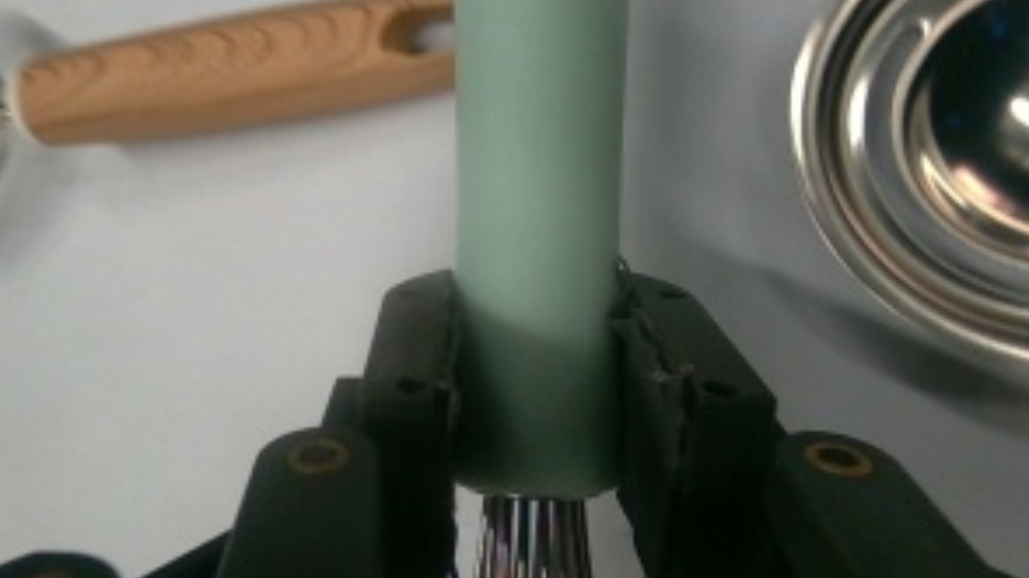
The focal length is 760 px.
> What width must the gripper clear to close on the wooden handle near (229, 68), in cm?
~2.2cm
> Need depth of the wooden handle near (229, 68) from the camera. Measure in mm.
~156mm
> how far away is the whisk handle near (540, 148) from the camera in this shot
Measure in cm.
~8.8cm
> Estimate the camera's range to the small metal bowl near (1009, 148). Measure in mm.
~104mm
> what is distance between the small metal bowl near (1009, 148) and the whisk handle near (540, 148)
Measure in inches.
~2.7in
